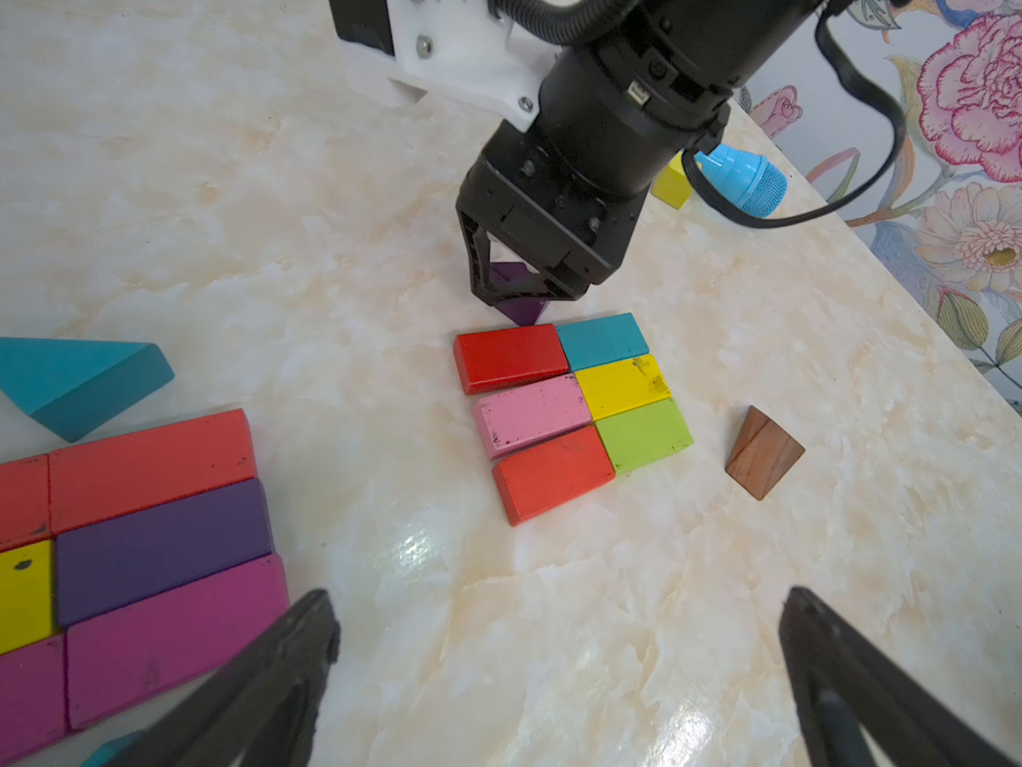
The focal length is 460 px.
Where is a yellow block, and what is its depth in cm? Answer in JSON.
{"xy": [619, 386], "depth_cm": 27.4}
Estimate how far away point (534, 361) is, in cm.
25.9
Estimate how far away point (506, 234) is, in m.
0.18
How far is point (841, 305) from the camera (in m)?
0.43
